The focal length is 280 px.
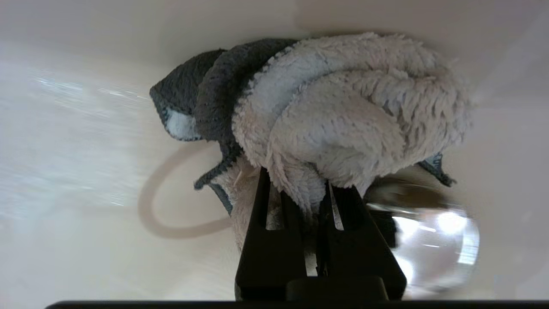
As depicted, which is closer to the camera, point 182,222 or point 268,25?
point 268,25

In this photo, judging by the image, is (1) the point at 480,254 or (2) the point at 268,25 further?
(1) the point at 480,254

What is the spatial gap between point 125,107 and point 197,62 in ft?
0.178

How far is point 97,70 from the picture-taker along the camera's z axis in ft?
0.446

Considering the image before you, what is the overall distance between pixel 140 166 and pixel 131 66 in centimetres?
5.2

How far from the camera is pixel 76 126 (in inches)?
5.65

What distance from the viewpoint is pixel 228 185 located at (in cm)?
12.3

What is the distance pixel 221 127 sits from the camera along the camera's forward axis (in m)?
0.112

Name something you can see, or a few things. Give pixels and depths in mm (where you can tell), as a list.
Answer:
- towel [343,111]
- chrome drain plug [429,240]: 152 mm

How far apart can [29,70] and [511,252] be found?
0.875ft

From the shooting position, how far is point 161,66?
13.6 centimetres

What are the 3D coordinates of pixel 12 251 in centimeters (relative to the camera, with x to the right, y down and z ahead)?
(-14.1, 5.0, 15.0)

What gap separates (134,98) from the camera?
143 mm

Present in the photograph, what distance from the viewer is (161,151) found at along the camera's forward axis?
150 mm

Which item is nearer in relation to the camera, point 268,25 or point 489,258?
point 268,25

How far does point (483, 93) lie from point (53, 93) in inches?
8.40

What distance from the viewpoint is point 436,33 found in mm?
110

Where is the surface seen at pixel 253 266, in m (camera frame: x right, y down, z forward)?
(-0.005, 0.028, 0.072)
